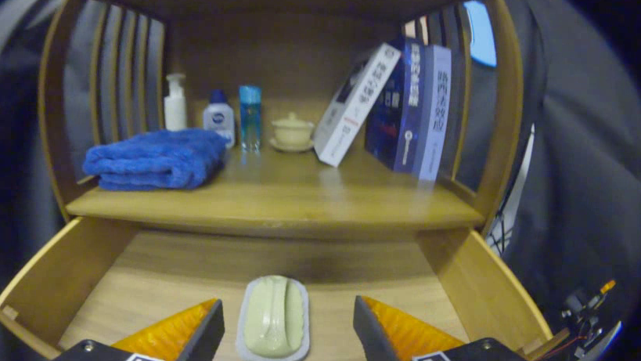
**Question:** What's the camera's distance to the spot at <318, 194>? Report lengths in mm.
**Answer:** The spot at <318, 194> sits about 303 millimetres away.

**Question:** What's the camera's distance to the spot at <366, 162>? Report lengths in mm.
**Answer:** The spot at <366, 162> sits about 460 millimetres away.

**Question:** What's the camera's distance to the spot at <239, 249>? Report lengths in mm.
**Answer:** The spot at <239, 249> sits about 357 millimetres away.

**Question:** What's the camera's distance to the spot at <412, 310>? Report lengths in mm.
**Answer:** The spot at <412, 310> sits about 268 millimetres away.

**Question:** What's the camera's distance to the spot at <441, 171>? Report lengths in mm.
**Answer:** The spot at <441, 171> sits about 379 millimetres away.

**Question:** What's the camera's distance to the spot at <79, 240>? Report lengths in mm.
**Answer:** The spot at <79, 240> sits about 205 millimetres away.

